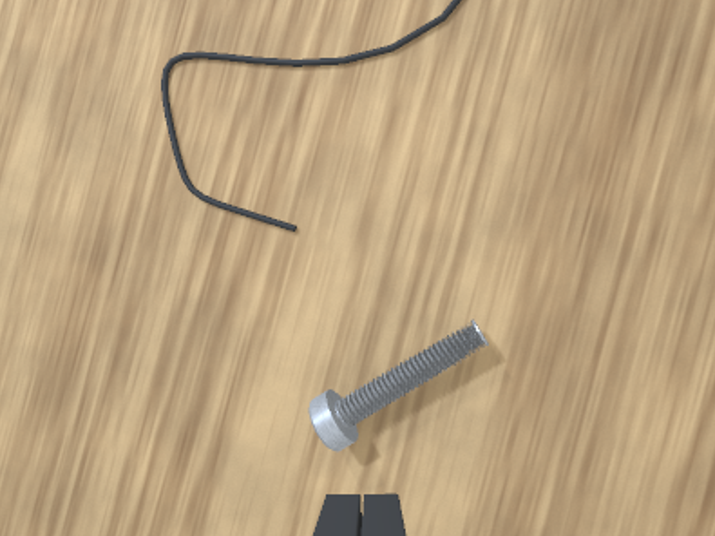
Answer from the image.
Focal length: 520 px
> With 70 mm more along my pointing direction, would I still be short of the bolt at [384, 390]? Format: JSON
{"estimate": true}
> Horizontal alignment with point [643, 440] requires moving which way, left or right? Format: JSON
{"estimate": "right"}
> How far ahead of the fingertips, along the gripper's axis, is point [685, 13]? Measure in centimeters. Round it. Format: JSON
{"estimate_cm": 20}
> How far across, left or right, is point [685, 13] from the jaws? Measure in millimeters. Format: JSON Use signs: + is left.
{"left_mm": -161}
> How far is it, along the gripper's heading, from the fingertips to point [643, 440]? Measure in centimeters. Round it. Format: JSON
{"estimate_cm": 11}
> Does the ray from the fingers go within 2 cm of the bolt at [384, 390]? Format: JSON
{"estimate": false}
